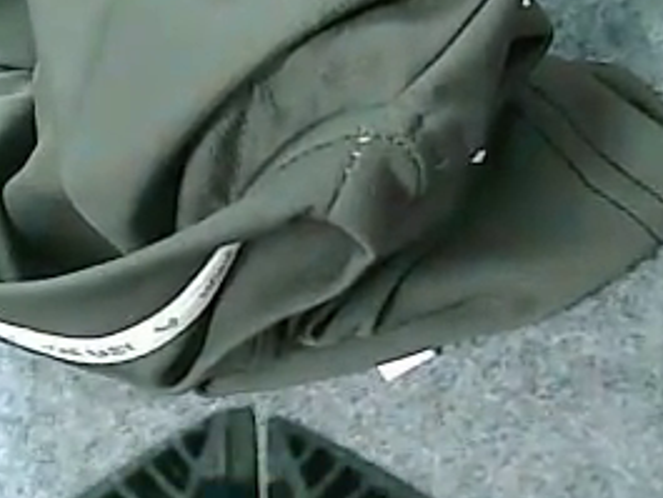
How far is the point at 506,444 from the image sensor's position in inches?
9.54

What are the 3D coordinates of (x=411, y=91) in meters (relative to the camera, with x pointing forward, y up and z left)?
(0.188, 0.026, -0.013)

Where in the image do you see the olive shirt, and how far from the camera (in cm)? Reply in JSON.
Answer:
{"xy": [253, 71], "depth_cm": 19.8}

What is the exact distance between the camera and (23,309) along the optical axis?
226 mm

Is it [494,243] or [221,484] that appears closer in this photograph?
[221,484]

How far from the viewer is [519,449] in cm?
24.1

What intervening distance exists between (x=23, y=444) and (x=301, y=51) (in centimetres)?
14.8

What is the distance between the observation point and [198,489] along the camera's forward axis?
11.8 centimetres

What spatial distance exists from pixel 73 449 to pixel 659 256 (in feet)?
0.493

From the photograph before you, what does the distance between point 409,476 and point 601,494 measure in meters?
0.042

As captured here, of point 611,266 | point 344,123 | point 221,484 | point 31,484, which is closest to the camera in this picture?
point 221,484

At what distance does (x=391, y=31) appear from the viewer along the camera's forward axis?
19.3 cm

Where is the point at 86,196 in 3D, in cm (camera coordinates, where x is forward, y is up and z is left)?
(21.5, 1.0, 4.7)

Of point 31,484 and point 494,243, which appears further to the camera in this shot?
point 31,484

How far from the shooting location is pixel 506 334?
248 millimetres

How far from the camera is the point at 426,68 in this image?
0.190m

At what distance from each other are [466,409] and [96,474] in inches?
3.80

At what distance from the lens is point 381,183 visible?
0.184 meters
